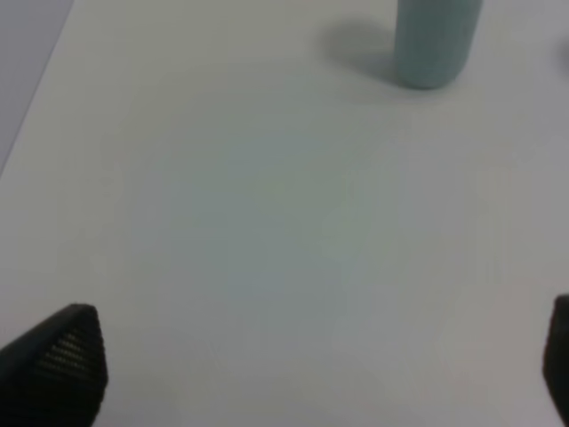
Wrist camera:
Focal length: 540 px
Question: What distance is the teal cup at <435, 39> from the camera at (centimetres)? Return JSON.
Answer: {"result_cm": 42.2}

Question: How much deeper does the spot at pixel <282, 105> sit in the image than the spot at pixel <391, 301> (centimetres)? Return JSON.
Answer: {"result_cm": 12.7}

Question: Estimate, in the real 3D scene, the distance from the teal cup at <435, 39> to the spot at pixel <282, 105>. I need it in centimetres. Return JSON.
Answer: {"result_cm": 13.5}

